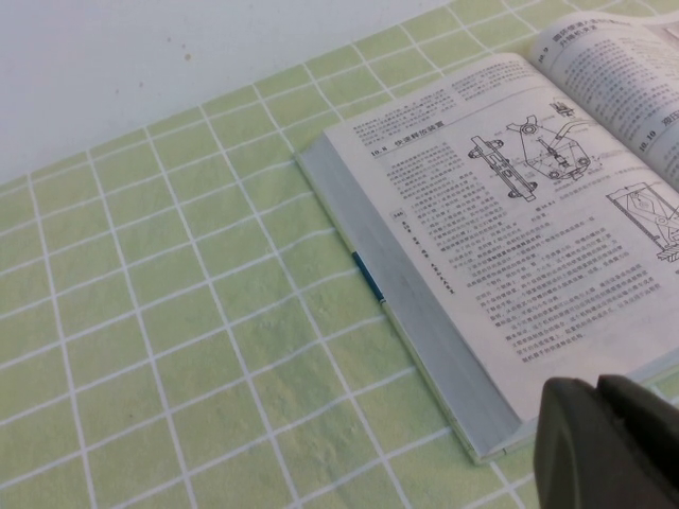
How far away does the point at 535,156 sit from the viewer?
1.419 ft

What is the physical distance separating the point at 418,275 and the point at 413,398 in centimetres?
7.8

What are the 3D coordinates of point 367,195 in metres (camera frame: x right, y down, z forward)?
(0.022, -0.046, 0.434)

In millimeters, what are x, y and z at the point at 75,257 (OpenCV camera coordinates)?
(-176, -4, 437)

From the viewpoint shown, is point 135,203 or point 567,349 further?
point 135,203

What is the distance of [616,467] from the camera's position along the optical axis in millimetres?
80

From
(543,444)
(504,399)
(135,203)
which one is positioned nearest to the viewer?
(543,444)

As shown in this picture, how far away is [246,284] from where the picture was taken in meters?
0.408

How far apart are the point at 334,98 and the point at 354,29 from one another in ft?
0.264

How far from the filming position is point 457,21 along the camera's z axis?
1.854ft

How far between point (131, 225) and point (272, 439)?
0.643 ft

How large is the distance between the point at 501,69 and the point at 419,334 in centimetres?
24.6

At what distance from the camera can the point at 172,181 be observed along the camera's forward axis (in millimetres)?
475

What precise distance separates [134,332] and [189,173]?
13.9 centimetres

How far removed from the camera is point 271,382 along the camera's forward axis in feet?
1.190

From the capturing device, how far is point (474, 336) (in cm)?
35.2

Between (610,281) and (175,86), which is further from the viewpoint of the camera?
(175,86)

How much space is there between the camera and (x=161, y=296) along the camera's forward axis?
0.409 meters

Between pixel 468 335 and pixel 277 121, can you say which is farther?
pixel 277 121

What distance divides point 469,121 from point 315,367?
0.719 feet

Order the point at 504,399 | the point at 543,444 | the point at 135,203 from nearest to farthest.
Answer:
the point at 543,444 → the point at 504,399 → the point at 135,203

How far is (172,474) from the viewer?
336 millimetres

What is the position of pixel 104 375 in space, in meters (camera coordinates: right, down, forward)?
(-0.135, 0.066, 0.377)
